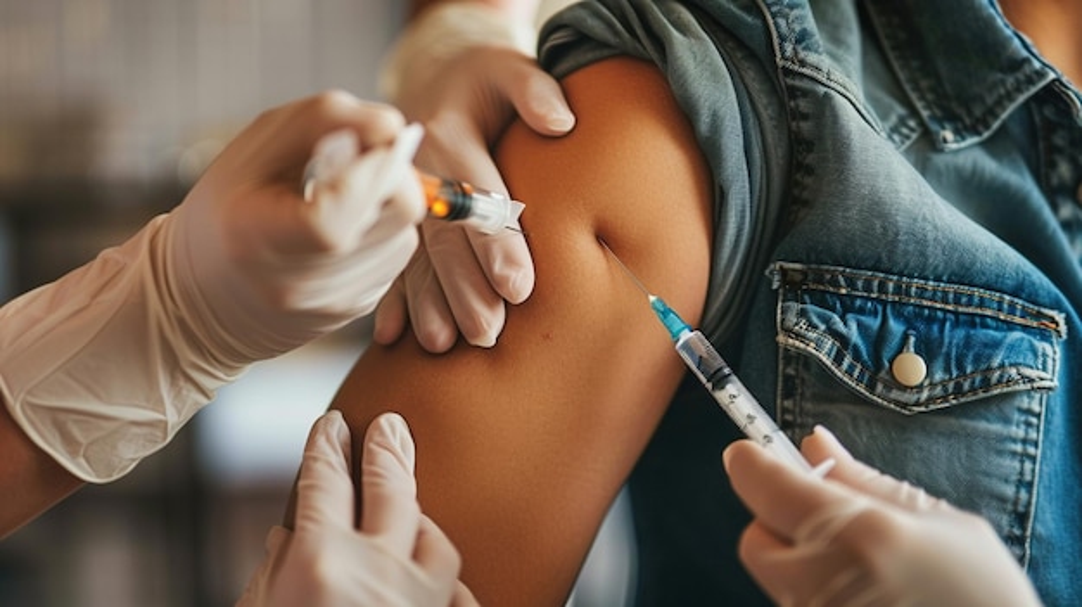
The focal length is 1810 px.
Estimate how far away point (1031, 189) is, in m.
0.735
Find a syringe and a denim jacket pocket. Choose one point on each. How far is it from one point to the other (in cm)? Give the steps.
Syringe: pixel (721, 381), depth ≈ 66.7 cm
Denim jacket pocket: pixel (923, 381), depth ≈ 69.0 cm
Difference in the image plane ≈ 8.0 cm
Depth difference = 69.0 - 66.7 = 2.3 cm
Straight-line distance = sqrt(difference in the image plane^2 + depth difference^2) = sqrt(8.0^2 + 2.3^2) = 8.3 cm
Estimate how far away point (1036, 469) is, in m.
0.694
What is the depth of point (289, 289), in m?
0.619
